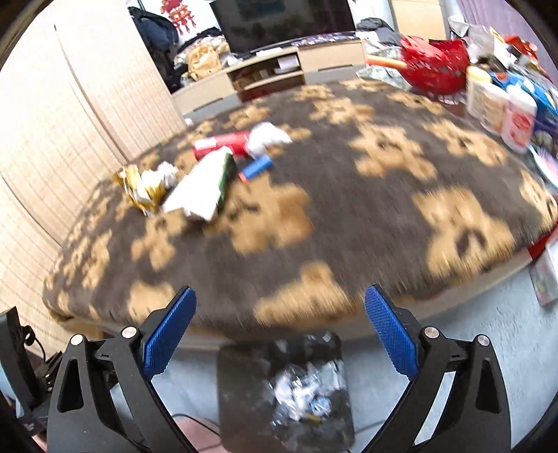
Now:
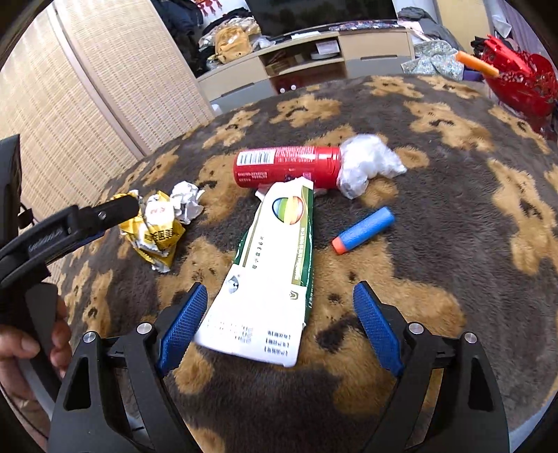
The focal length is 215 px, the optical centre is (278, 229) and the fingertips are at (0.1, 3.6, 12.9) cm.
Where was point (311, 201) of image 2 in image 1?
[229, 158]
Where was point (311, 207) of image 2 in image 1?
[228, 160]
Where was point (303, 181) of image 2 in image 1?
[227, 150]
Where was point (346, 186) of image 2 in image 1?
[250, 151]
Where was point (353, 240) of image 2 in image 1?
[250, 174]
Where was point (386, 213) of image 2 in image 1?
[268, 159]
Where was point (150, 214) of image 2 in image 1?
[145, 177]
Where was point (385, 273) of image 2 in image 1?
[266, 186]
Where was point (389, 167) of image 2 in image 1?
[280, 140]
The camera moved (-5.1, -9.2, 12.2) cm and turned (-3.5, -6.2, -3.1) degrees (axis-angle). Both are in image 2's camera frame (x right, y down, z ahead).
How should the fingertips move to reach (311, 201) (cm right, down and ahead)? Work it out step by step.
In image 1: (229, 158)
Lens distortion: too large to triangulate
Depth by eye ~ 14.3 cm
Right of the camera = (x - centre x) * depth / focal length = (311 - 278) * 14.3 / 215 = 2.2 cm
Down from the camera = (y - centre y) * depth / focal length = (201 - 229) * 14.3 / 215 = -1.9 cm
From the fingertips = (right, down, depth) - fingertips = (2.2, -1.9, 14.3) - (0.1, 3.6, 12.9) = (2.1, -5.5, 1.4) cm
Between the fingers? no
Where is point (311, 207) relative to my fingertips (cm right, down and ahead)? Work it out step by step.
In image 1: (228, 160)
Lens distortion: too large to triangulate
Depth by eye ~ 13.9 cm
Right of the camera = (x - centre x) * depth / focal length = (311 - 278) * 13.9 / 215 = 2.1 cm
Down from the camera = (y - centre y) * depth / focal length = (207 - 229) * 13.9 / 215 = -1.4 cm
From the fingertips = (right, down, depth) - fingertips = (2.1, -1.4, 13.9) - (0.1, 3.6, 12.9) = (2.0, -5.0, 1.0) cm
Between the fingers? no
